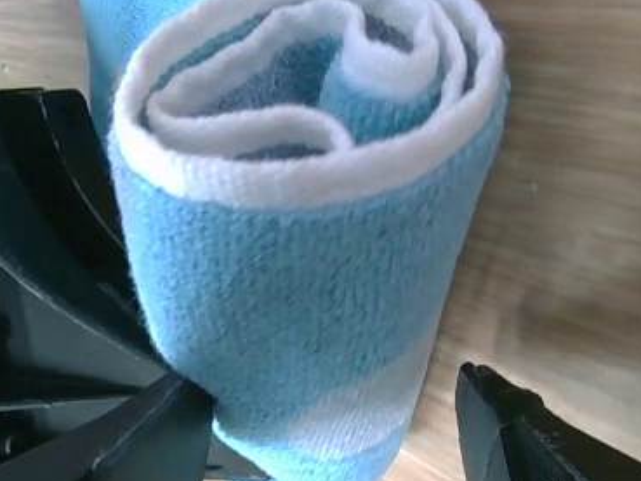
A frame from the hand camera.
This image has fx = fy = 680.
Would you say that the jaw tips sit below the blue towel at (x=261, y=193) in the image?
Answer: Yes.
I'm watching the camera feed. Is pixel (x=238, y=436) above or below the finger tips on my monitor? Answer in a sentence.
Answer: Pixel (x=238, y=436) appears below the finger tips in the image.
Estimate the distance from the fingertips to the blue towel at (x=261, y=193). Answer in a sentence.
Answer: The gap from the gripper tips to the blue towel at (x=261, y=193) is around 68 mm.
